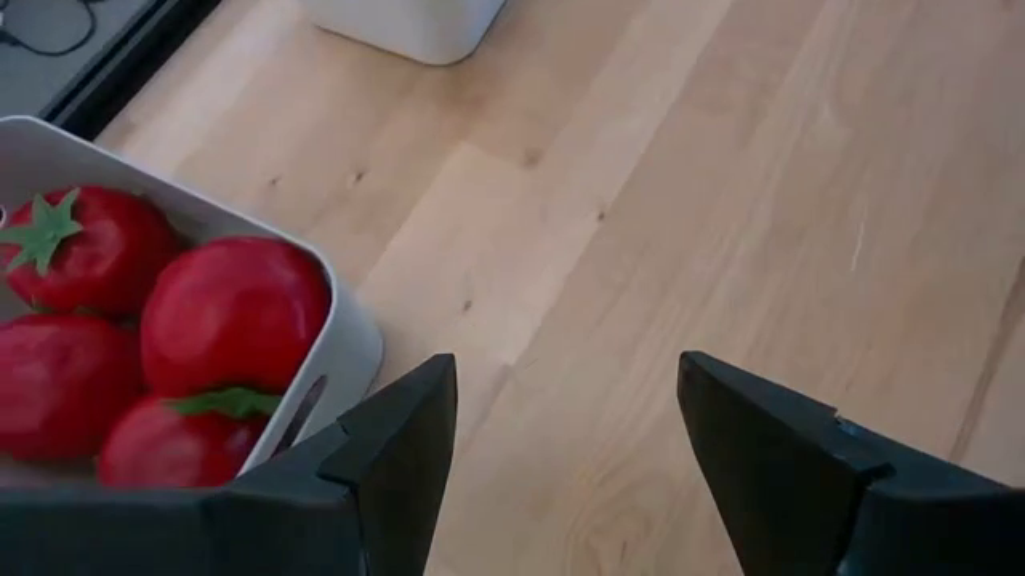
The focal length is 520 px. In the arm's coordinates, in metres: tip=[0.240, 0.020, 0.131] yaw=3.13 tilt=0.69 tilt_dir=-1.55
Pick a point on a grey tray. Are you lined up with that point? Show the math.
Grey tray: at (346, 346)
Where the gripper would land if lowered straight down: (549, 434)
Gap right in the image ≈ -0.081 m
Gap up in the image ≈ 0.031 m
Image right, in the arm's axes = (cos(yaw), sin(yaw)) = (cos(3.13), sin(3.13)) = (-1.000, 0.012)
Image up, in the arm's axes = (-sin(yaw), cos(yaw)) = (-0.012, -1.000)
Move = gap right × image right + gap up × image up = -0.081 × (-1.000, 0.012) + 0.031 × (-0.012, -1.000) = (0.081, -0.032) m
Target = tip + move = (0.240, 0.020) + (0.081, -0.032) = (0.321, -0.012) m
Distance to move = √(0.081² + (-0.032)²) = 0.087 m
Lined up (within 0.02 m)? 0.087 ≥ 0.02, so no
